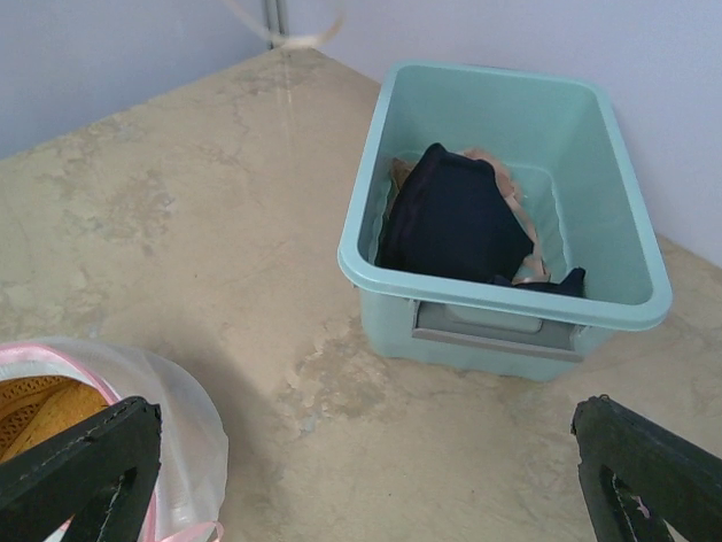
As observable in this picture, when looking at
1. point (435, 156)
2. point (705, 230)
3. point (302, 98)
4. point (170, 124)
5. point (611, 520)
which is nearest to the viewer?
point (611, 520)

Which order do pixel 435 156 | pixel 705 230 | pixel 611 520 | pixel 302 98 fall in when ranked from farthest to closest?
1. pixel 302 98
2. pixel 705 230
3. pixel 435 156
4. pixel 611 520

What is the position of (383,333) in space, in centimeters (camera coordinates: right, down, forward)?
(1.8, 4.9, 35.6)

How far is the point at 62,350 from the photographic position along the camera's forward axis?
0.28 metres

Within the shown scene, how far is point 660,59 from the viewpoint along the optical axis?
415 millimetres

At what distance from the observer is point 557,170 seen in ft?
1.61

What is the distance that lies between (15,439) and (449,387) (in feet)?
1.06

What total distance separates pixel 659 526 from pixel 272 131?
24.19 inches

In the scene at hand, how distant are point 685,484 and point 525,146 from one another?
19.14 inches

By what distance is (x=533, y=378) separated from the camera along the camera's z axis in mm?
389

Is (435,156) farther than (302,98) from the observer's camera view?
No

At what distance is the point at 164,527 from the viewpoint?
0.816ft

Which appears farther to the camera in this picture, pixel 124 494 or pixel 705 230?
pixel 705 230

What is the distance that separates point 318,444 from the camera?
36.0 centimetres

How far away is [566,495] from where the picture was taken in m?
0.34

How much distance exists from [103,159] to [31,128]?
0.439 feet

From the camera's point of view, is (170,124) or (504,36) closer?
(504,36)

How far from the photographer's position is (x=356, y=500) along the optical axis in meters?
0.34

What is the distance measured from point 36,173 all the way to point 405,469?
556 mm

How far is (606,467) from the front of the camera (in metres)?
0.08

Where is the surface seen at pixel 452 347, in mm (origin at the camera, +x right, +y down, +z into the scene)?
(72, 60, 354)

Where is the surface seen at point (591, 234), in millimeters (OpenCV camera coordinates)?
(201, -32, 389)

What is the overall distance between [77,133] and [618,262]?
0.66m
